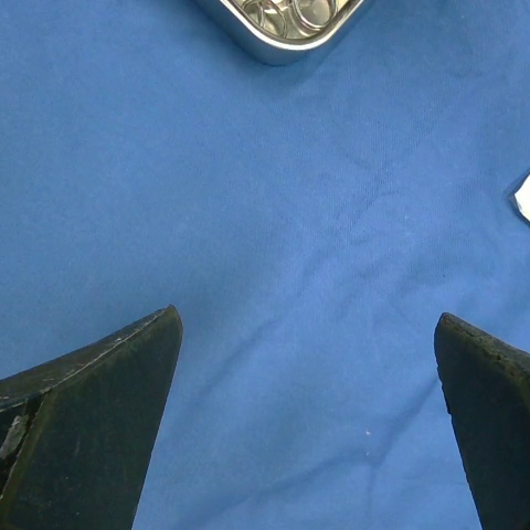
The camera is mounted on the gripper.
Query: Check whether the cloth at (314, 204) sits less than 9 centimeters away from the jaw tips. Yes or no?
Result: no
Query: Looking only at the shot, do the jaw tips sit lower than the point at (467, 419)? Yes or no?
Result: no
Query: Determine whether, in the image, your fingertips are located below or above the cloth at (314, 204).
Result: below
